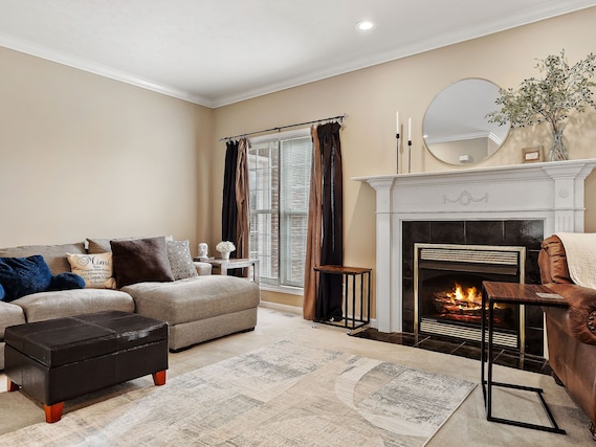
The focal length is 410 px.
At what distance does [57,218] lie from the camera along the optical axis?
418 cm

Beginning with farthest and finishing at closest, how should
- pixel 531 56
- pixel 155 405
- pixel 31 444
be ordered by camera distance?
pixel 531 56 > pixel 155 405 > pixel 31 444

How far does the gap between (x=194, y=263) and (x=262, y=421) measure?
267cm

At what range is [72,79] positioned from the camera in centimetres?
430

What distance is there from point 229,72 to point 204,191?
1.70 m

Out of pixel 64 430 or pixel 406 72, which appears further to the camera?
pixel 406 72

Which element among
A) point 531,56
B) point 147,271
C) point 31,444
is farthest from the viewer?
point 147,271

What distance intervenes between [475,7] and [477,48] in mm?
438

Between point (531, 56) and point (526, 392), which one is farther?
point (531, 56)

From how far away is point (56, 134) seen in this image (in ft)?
13.7

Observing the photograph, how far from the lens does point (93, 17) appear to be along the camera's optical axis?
3429 millimetres

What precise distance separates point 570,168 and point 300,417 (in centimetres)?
261

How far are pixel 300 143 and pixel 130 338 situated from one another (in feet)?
10.3

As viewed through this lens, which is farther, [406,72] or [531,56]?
[406,72]

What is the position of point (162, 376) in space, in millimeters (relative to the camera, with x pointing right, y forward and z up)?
(-890, 2708, -1007)

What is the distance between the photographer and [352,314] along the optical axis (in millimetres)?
4350

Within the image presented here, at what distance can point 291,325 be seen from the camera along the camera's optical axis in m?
4.34

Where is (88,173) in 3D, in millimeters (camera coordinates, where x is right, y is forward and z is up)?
(-2258, 4429, 542)

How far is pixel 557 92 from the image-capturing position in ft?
10.2

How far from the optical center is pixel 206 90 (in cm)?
530

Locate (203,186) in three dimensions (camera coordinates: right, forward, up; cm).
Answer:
(-130, 569, 51)

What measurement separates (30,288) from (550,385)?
392 centimetres

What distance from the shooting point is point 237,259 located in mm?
5216
